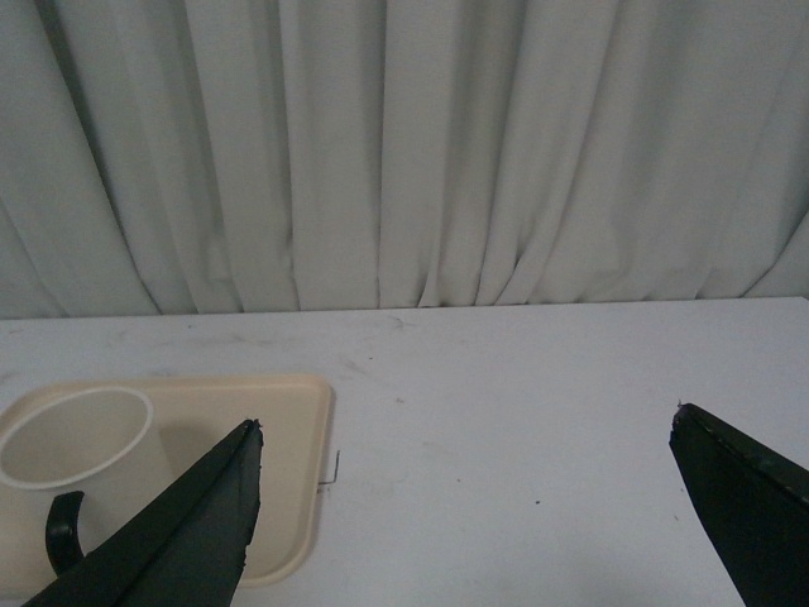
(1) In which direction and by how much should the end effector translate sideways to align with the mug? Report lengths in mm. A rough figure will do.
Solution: left 189
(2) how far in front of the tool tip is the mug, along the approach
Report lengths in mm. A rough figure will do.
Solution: 152
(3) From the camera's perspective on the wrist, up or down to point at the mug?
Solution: down
